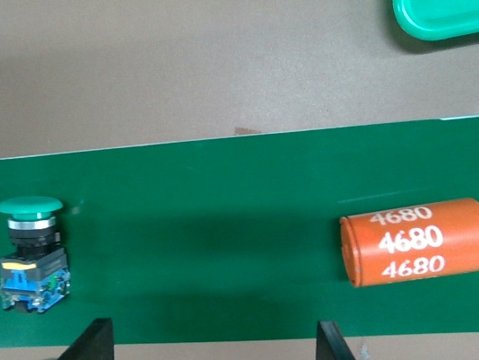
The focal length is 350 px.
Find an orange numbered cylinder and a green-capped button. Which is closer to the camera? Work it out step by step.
Orange numbered cylinder: pixel (440, 238), depth ≈ 20.3 cm
Green-capped button: pixel (30, 208), depth ≈ 23.4 cm
Comparison: 20.3 < 23.4
Closer: orange numbered cylinder
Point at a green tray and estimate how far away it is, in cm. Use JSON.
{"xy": [431, 13], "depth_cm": 27.7}
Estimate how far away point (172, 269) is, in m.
0.254
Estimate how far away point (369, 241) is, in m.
0.206
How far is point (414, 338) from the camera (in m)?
0.318
